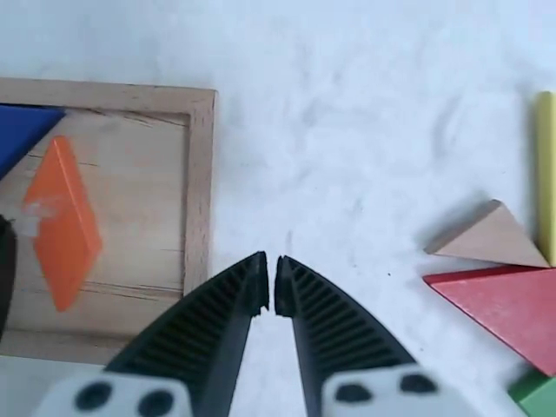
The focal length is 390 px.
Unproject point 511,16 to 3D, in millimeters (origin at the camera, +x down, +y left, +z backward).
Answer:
(-68, -87, -143)

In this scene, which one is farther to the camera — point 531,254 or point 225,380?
point 531,254

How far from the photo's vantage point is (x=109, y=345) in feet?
0.587

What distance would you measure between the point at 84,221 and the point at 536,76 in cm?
18.7

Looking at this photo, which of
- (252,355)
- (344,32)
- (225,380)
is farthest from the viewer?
(252,355)

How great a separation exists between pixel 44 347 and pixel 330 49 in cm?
17.8

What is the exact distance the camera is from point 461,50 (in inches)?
5.78

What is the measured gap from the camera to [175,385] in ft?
0.248

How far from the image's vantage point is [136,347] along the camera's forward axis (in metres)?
0.087

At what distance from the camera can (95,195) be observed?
0.544ft

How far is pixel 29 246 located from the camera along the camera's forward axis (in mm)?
172

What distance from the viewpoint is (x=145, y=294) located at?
0.567 ft

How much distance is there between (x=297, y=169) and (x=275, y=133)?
0.056ft

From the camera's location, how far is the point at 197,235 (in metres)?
0.166

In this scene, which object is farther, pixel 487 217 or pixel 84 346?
pixel 84 346

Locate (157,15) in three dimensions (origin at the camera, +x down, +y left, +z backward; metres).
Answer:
(-0.072, 0.044, -0.152)

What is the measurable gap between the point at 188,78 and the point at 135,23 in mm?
29
